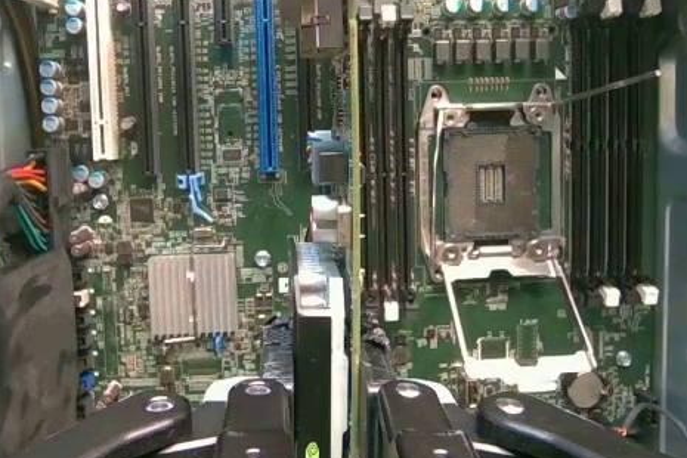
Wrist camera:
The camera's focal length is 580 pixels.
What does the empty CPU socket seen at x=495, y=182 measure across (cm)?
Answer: 4.9 cm
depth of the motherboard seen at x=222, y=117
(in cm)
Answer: 30.0 cm
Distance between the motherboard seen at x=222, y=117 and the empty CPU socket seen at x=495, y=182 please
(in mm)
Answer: 147 mm
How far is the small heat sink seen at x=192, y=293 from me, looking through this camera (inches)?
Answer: 11.8 in
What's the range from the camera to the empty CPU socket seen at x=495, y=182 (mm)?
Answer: 306 mm
